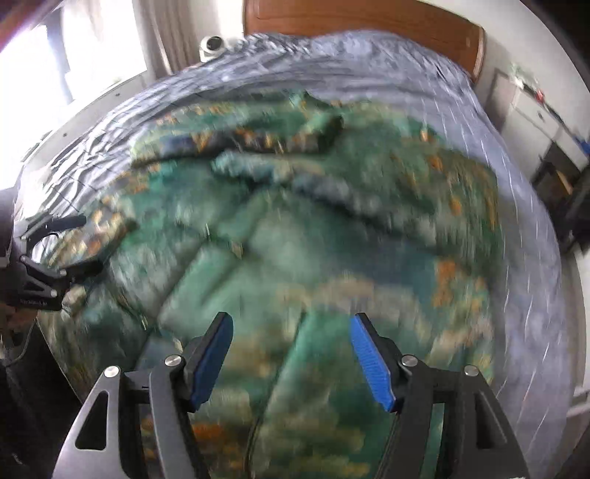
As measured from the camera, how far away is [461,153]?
0.233 metres

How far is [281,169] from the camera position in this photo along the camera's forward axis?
0.726 feet

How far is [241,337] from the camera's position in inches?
5.73

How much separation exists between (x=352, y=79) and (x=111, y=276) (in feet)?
2.730

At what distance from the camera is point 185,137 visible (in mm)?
269

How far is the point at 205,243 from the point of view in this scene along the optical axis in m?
0.192

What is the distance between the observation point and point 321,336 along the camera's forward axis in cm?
14.1

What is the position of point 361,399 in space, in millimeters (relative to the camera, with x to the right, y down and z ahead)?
(45, 92, 118)

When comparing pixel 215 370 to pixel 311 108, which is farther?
pixel 311 108

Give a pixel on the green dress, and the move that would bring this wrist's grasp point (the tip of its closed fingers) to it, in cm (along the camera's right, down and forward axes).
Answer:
(313,240), offset (1.9, -5.0, 6.0)

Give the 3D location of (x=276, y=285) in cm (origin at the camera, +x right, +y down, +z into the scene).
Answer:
(-1.0, 2.2, 16.6)

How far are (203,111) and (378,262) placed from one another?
0.380 meters

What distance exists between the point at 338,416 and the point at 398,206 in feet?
0.611

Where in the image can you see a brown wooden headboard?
(368, 22)

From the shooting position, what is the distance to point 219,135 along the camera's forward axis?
25.9cm

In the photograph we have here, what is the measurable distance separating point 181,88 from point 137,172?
2.061 ft

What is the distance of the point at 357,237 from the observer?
0.191 metres

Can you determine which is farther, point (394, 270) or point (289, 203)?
point (289, 203)

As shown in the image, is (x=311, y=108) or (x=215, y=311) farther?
(x=311, y=108)

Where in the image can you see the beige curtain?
(170,33)

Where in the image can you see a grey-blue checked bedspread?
(516, 206)
